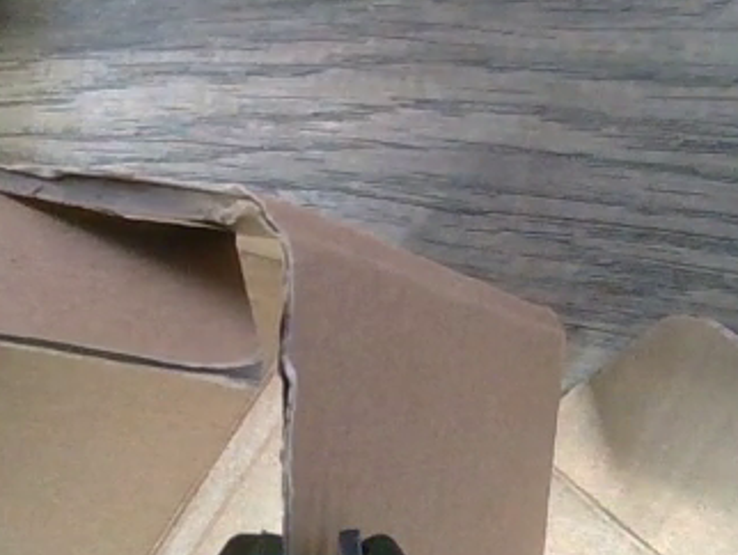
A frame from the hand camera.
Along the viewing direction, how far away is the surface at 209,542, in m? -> Approximately 0.207m
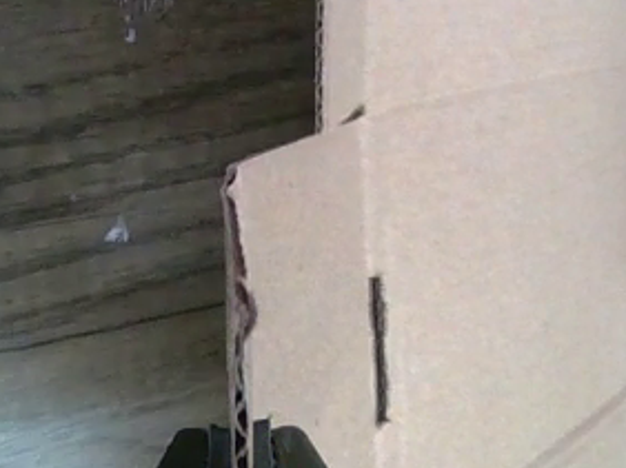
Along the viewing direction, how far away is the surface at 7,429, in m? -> Approximately 0.192m
